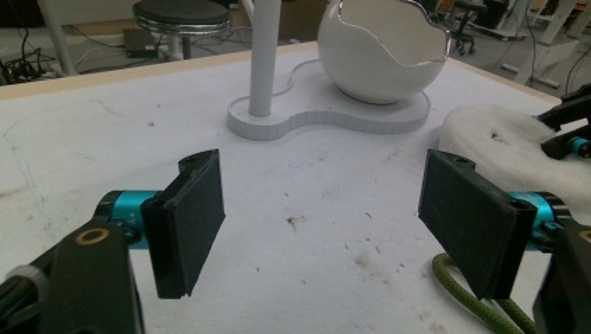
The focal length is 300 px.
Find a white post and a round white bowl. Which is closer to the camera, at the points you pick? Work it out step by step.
White post: at (265, 24), depth ≈ 22.9 cm
Round white bowl: at (364, 50), depth ≈ 27.4 cm
Depths: 22.9 < 27.4
Closer: white post
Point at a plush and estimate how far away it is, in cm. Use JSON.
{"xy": [491, 134], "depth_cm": 28.2}
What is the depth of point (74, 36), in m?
1.96
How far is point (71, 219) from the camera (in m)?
0.18
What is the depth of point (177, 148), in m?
0.24
